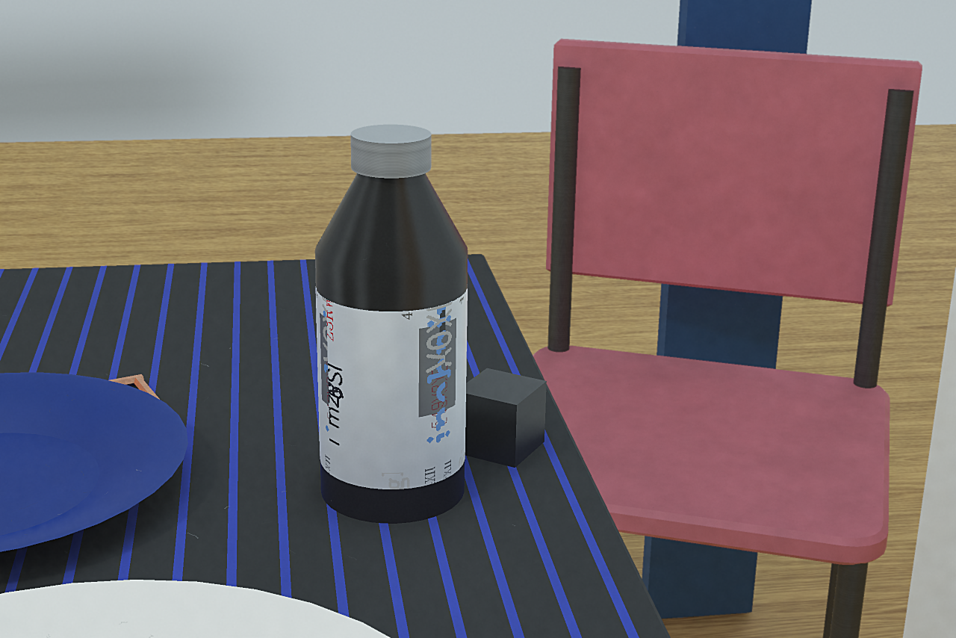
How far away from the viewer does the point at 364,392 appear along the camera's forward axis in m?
0.54

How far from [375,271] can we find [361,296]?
0.037ft

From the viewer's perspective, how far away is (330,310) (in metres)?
0.54

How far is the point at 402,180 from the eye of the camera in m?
0.53

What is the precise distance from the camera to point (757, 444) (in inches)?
61.87

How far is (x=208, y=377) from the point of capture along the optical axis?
27.12 inches

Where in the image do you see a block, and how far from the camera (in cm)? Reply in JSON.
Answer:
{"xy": [504, 417], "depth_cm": 59.9}

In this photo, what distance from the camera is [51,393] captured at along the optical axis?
0.64 meters

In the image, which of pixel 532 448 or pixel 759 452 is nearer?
pixel 532 448

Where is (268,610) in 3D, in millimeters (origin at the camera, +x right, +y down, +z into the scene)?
(-68, 95, 468)

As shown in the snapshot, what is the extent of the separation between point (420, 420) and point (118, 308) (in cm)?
29.0

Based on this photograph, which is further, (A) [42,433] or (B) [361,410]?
(A) [42,433]

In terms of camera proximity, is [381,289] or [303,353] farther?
[303,353]

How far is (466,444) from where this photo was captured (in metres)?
0.61

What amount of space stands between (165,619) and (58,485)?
0.427 feet

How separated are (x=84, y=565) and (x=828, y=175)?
1288 mm

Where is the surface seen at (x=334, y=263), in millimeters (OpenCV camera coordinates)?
(-53, -21, 529)

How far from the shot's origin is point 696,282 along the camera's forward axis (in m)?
1.75
